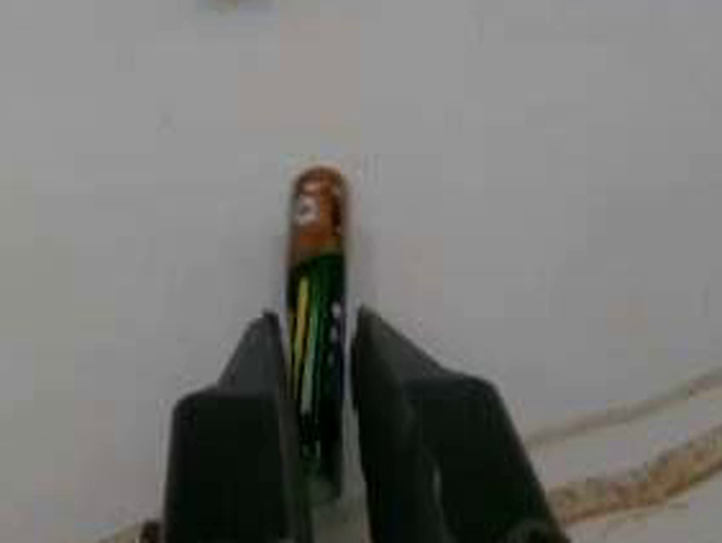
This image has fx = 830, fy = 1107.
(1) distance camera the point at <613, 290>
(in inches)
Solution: Approx. 5.3 inches.
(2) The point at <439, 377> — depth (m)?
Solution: Approx. 0.109 meters.
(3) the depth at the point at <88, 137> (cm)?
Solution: Approx. 15.5 centimeters.
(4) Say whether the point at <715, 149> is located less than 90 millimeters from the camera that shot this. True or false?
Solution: False.
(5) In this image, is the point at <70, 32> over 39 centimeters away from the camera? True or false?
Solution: False.
